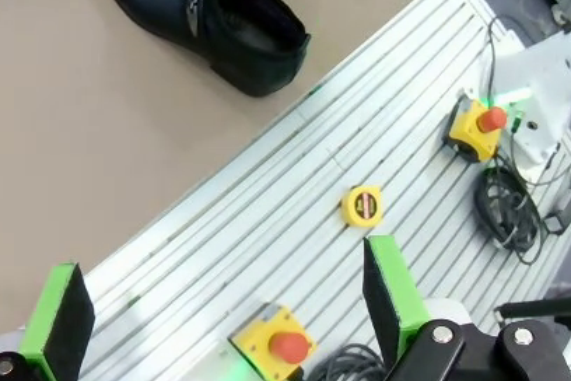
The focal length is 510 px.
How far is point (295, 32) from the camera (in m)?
0.508
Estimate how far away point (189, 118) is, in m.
0.531
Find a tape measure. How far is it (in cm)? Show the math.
Pixel: (363, 205)
Edge pixels: (361, 186), (361, 227)
Span in the image = 227 - 186 = 41 px
Real span ≈ 5.8 cm
Depth = focal length · real span / span in the image = 510 · 5.8 / 41 = 72.1 cm
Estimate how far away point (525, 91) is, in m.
0.788
